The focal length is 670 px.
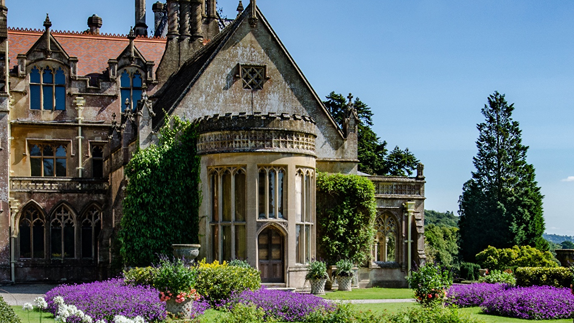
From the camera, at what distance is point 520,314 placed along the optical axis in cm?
1803

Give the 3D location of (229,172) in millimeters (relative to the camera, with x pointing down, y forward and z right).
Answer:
(362, 22758, -1962)

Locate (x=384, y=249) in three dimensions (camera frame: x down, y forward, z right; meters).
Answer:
(3.71, 28.43, 4.04)

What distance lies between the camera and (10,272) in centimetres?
2732

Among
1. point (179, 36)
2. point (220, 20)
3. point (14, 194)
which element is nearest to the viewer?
point (14, 194)

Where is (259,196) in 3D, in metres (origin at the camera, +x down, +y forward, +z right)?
(1.16, 22.32, -0.93)

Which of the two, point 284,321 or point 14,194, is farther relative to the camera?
point 14,194

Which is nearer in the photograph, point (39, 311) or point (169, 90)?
point (39, 311)

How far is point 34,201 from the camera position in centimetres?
2860

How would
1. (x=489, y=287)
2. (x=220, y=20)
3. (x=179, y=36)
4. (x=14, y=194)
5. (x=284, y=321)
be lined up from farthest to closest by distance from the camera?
(x=220, y=20) → (x=179, y=36) → (x=14, y=194) → (x=489, y=287) → (x=284, y=321)

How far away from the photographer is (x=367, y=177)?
2729 cm

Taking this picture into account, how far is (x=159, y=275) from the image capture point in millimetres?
14352

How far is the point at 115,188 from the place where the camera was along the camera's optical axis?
1110 inches

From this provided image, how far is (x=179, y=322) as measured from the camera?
13.5 metres

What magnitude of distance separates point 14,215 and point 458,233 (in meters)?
36.9

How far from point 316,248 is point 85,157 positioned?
12.8 metres

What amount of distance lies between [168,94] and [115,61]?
6.20 meters

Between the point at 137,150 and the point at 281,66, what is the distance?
21.9 ft

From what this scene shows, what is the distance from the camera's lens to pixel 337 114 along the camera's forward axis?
152 feet

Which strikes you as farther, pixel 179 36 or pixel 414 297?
pixel 179 36

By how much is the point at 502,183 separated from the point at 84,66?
31523mm

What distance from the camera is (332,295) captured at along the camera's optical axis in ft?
73.0

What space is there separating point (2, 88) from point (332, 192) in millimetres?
14798
